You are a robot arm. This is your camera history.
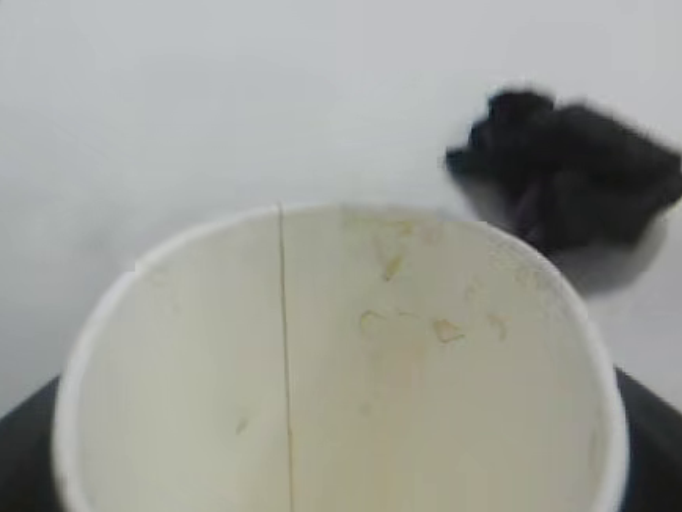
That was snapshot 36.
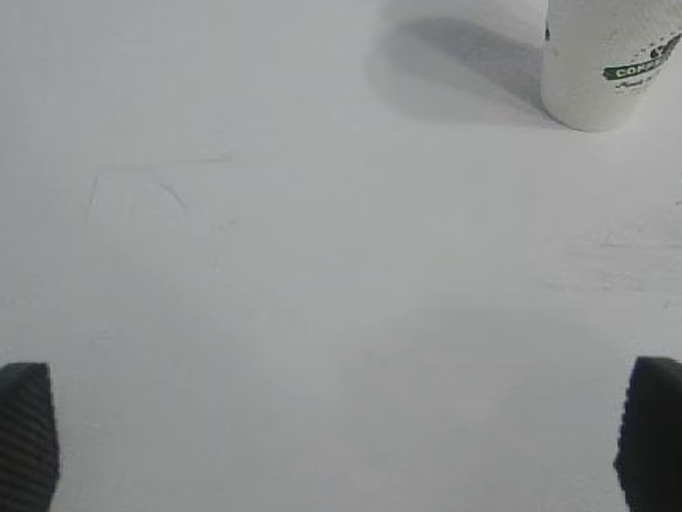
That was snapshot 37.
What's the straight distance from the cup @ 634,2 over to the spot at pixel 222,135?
217 millimeters
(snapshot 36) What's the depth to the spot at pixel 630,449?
99 millimeters
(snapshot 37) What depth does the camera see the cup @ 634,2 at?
349 millimeters
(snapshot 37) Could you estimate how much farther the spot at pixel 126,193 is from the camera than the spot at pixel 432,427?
67 millimeters
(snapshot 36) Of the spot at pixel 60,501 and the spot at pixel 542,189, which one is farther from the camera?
the spot at pixel 542,189
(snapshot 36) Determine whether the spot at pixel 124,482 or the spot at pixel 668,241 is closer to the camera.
the spot at pixel 124,482
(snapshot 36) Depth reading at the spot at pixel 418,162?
384 millimeters
